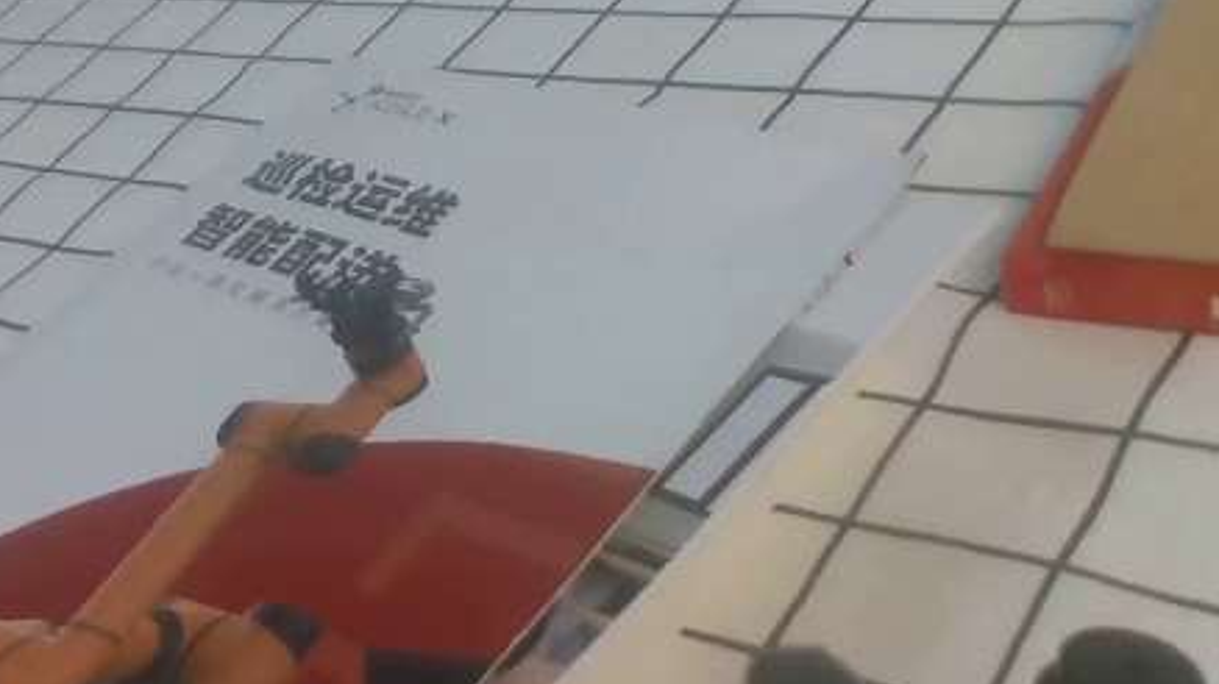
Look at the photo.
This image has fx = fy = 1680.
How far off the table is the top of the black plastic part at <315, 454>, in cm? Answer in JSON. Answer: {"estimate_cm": 3.9}
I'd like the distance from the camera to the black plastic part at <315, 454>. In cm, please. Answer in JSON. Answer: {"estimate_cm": 39.6}
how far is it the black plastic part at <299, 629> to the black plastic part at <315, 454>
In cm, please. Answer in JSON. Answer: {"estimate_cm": 5.5}
